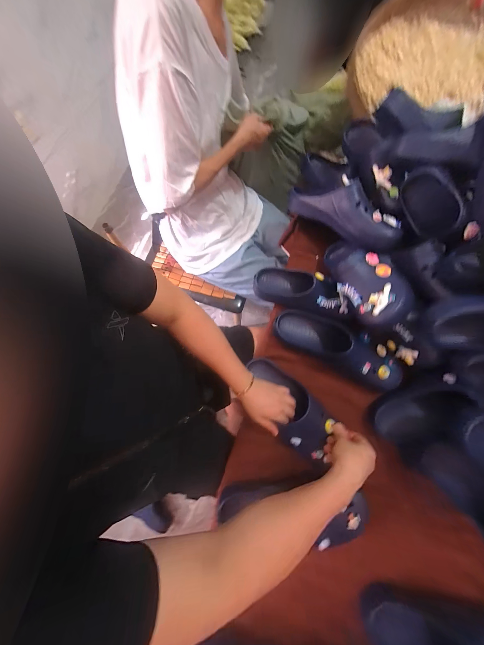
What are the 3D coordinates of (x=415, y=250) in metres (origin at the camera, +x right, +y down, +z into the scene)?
(0.376, -0.155, 0.469)

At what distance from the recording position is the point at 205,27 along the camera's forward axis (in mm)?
392

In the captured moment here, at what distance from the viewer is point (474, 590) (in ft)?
1.33

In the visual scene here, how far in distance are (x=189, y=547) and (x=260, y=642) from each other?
0.34 metres

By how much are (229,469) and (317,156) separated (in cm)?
90.0

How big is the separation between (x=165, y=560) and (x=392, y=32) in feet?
5.25

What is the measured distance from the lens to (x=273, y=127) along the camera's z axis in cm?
58.0

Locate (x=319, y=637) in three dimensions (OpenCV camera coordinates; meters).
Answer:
(0.139, 0.565, 0.389)

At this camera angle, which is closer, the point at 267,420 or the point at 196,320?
the point at 196,320

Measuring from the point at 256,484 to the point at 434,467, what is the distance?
0.35 metres

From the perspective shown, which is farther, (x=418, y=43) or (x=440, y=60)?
(x=418, y=43)

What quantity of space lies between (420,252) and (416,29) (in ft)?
3.62

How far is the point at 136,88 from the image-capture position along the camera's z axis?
0.43m

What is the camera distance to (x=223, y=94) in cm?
49.8

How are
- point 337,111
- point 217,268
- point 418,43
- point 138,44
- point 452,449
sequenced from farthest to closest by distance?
point 337,111 > point 418,43 > point 217,268 > point 452,449 > point 138,44

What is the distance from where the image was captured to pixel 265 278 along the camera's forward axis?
567 mm

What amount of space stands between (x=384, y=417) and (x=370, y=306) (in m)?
0.26

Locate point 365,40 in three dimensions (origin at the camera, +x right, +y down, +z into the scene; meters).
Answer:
(0.456, -1.045, 0.803)

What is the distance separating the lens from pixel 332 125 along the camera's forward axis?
1.15 m

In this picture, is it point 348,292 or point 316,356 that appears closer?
point 348,292

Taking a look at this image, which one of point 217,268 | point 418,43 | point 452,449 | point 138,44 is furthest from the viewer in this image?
point 418,43

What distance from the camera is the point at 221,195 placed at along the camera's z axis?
0.67m

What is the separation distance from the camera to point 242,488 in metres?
0.46
